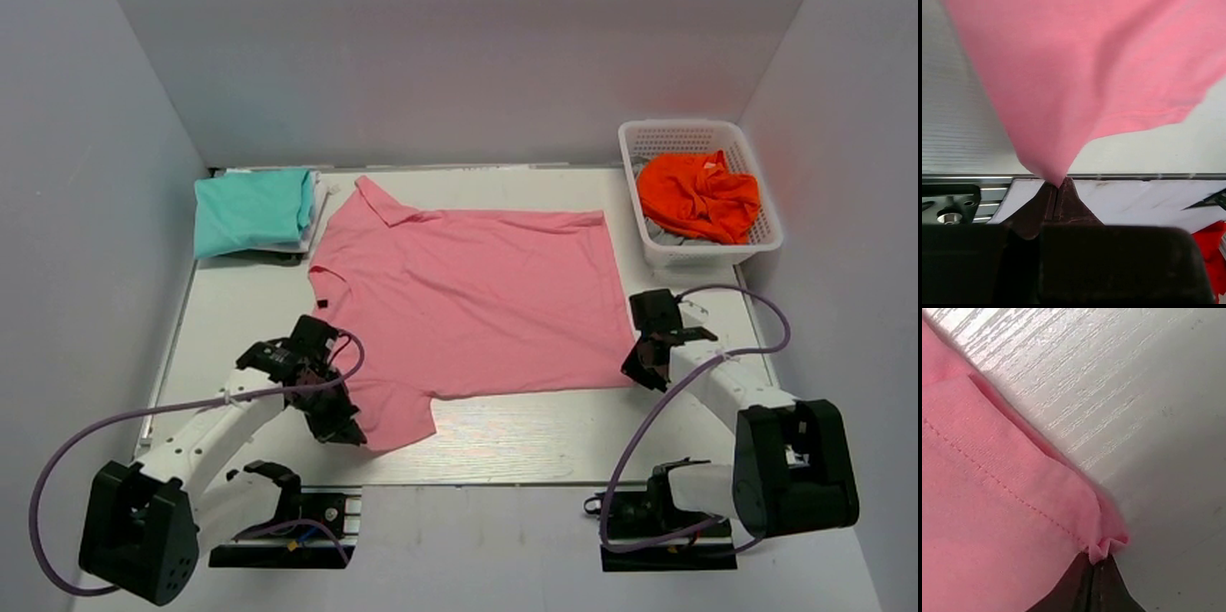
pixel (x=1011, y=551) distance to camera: 5.8 inches
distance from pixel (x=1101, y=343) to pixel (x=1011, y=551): 2.7 inches
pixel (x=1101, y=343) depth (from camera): 5.0 inches
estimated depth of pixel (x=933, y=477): 5.6 inches
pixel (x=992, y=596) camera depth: 6.1 inches
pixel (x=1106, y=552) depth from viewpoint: 5.5 inches
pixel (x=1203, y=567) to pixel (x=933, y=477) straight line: 3.5 inches
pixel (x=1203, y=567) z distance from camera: 5.6 inches
